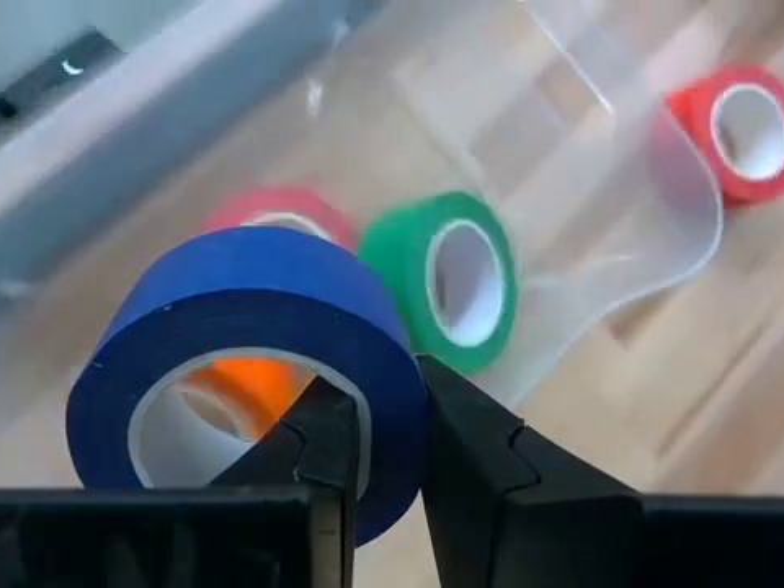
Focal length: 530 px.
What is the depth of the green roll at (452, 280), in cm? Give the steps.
Actual size ≈ 5.9 cm
Edge pixels: (410, 207), (497, 357)
Size in pixels = sqrt((497 - 410)^2 + (357 - 207)^2) = 173 px
Depth = focal length * actual size / size in pixels = 530 * 5.9 / 173 = 18.1 cm
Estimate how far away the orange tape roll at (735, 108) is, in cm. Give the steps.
Actual size ≈ 6.0 cm
Edge pixels: (715, 73), (783, 192)
Size in pixels = sqrt((783 - 715)^2 + (192 - 73)^2) = 137 px
Depth = focal length * actual size / size in pixels = 530 * 6.0 / 137 = 23.2 cm
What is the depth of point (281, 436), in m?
0.071
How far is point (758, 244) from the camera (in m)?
0.255
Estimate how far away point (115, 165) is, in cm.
17.1
